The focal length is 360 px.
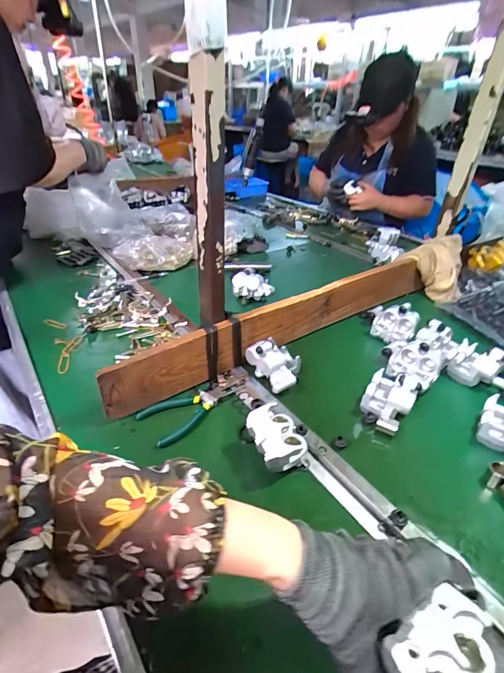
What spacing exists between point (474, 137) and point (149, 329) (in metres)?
0.805

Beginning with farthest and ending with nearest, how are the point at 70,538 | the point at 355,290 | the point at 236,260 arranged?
1. the point at 236,260
2. the point at 355,290
3. the point at 70,538

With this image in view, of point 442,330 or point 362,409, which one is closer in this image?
point 362,409

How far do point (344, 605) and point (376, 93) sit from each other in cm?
130.3

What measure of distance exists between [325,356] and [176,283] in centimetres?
45.7

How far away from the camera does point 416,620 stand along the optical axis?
0.874 ft

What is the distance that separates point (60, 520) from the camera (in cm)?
25.3

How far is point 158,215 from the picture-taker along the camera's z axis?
45.05 inches

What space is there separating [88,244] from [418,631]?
1.146m

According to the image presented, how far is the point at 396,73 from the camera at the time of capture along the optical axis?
1070 mm

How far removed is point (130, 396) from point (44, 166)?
54.4 centimetres

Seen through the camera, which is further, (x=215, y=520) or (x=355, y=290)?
(x=355, y=290)

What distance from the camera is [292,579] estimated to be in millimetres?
254

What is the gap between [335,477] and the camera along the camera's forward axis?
460 mm

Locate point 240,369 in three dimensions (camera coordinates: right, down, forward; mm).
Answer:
(-19, 55, 613)

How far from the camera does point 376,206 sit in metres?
1.371

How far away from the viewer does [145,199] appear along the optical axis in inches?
56.55

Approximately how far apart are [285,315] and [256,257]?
1.523ft

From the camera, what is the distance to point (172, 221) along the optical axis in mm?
1128

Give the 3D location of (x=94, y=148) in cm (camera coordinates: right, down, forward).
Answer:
(-39.5, -47.3, 91.4)

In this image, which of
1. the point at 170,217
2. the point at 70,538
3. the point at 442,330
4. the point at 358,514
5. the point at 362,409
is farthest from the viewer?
the point at 170,217

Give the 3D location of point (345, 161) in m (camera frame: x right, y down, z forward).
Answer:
(0.366, -0.682, 1.419)
